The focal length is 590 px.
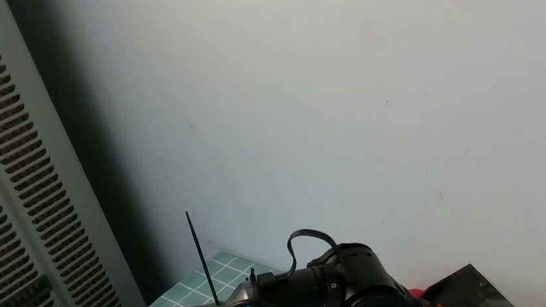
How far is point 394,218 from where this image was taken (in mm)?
812

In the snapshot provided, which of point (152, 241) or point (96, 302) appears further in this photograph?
point (152, 241)

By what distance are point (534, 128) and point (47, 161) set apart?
32.10 inches

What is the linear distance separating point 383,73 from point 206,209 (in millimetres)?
574

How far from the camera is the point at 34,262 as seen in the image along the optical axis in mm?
1078

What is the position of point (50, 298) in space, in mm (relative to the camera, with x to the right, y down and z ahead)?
(-396, 261, 1105)

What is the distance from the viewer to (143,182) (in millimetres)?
1288

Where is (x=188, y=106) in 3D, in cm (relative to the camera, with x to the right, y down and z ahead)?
(-13.8, -7.7, 101.8)

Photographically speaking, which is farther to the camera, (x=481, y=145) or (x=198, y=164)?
(x=198, y=164)

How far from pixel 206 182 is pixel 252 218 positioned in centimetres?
11.3

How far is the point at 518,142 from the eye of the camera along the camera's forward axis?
61.6cm

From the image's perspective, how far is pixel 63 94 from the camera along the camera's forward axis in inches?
51.76

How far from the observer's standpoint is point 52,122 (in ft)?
3.540

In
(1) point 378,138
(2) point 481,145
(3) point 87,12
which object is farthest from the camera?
(3) point 87,12

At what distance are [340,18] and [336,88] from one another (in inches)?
3.76

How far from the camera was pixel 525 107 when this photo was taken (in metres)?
0.592

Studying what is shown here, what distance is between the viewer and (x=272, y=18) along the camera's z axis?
78.1 cm

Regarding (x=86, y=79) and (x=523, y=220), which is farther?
(x=86, y=79)

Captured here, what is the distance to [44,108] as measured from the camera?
106.5 cm

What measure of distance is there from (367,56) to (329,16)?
0.065 metres

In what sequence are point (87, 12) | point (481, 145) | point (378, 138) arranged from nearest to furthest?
point (481, 145), point (378, 138), point (87, 12)

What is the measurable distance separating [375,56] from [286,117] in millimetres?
205

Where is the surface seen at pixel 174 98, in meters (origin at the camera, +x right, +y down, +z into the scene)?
(-0.164, -0.092, 1.036)
